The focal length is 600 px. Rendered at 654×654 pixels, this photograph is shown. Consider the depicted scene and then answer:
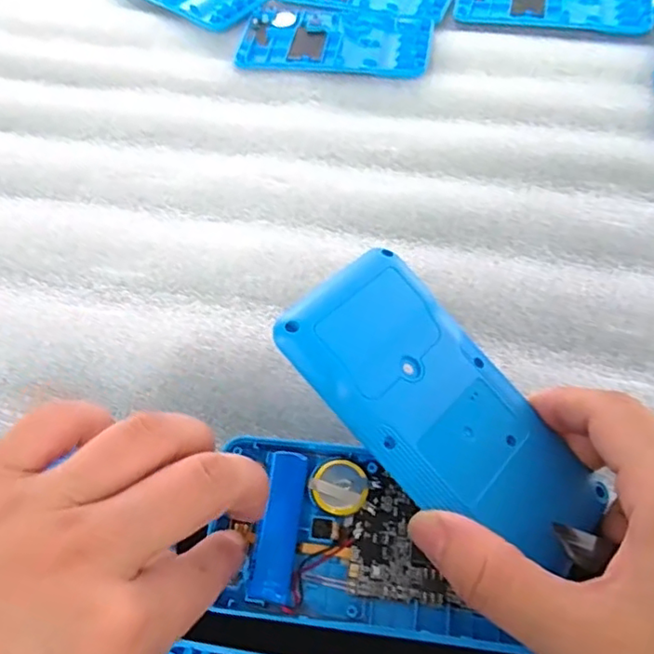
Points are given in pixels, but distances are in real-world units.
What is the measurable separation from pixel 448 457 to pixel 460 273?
0.395 ft

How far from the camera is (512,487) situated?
0.195 m

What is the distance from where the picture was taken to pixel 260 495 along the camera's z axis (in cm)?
17.6

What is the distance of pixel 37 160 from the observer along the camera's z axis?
334mm

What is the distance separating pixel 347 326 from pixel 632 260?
6.91 inches

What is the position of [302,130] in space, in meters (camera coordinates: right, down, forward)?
(-0.015, -0.111, 0.351)

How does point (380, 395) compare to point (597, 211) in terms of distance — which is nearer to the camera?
point (380, 395)

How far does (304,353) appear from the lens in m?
0.187

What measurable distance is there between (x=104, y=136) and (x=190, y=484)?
0.883 ft

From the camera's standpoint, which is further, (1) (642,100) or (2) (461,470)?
(1) (642,100)

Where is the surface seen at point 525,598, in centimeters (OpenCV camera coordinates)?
(5.1, 7.1, 15.4)

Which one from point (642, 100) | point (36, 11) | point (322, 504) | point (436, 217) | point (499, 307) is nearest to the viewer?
point (322, 504)

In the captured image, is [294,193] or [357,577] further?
[294,193]

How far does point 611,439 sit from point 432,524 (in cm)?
5.7

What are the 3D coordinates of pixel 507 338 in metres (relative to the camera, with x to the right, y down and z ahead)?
(0.080, 0.006, 0.273)

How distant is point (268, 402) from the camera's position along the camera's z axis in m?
0.252

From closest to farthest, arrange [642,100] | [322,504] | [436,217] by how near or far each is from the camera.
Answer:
[322,504] < [436,217] < [642,100]

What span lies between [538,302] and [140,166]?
222 millimetres

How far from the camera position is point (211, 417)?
24.8 centimetres

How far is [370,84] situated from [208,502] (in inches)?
11.60

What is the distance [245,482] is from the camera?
0.164m

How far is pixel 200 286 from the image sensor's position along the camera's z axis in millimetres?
287

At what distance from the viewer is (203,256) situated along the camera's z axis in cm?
29.6
